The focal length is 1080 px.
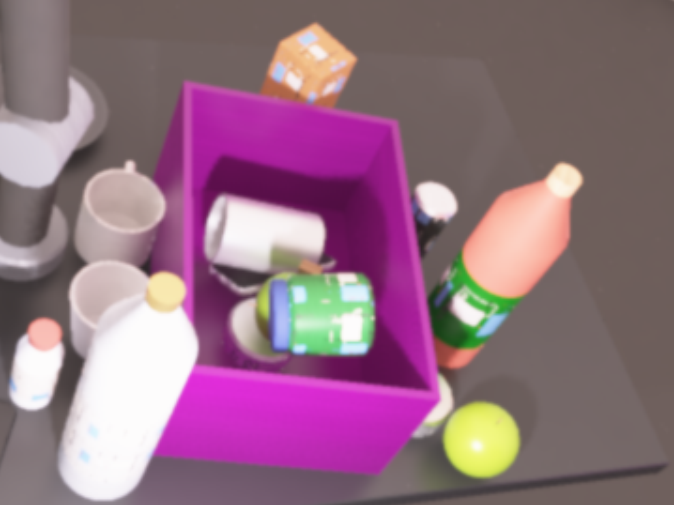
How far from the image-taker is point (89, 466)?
3.341 ft

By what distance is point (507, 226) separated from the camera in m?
1.150

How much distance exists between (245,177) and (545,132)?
5.290ft

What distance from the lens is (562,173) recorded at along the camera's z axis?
1.118 meters

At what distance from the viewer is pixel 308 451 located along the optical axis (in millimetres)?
1138

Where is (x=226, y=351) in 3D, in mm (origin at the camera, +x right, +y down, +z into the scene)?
(-125, 113, 1221)

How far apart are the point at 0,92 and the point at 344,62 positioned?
427mm

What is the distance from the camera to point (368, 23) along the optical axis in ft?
9.281

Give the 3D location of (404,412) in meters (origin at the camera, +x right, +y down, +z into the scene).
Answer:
(0.068, 0.160, 1.085)

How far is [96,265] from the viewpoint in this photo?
3.717 ft

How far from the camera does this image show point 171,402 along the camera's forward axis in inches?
37.60

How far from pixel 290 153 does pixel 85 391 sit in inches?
18.43

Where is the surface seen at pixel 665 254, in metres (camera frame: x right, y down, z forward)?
(0.800, 0.005, 2.678)

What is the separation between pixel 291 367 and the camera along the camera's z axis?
124.0cm

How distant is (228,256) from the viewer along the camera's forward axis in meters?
1.191
